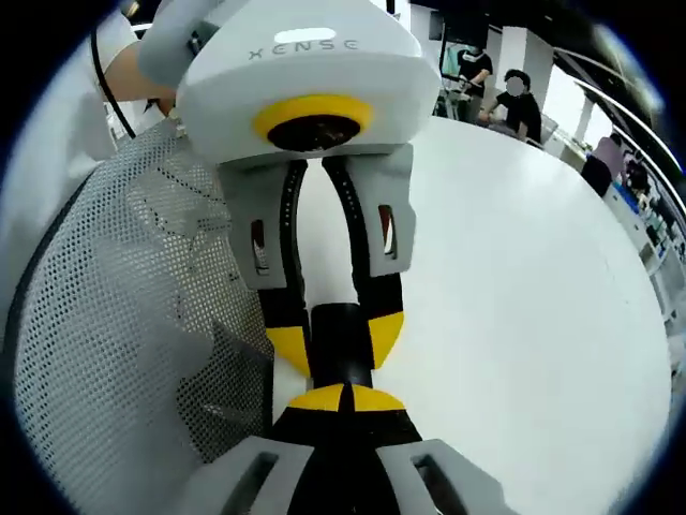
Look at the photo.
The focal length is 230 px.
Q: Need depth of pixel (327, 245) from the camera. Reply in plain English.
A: Looks like 8.5 inches.
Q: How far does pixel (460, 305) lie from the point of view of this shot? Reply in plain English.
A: It's 7.0 inches away.
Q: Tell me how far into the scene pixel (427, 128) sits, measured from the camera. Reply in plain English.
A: Somewhere near 17.7 inches.
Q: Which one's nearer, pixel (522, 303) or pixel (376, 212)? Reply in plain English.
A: That would be pixel (376, 212).
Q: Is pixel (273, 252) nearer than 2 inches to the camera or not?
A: No
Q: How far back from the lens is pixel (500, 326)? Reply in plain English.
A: About 6.5 inches.
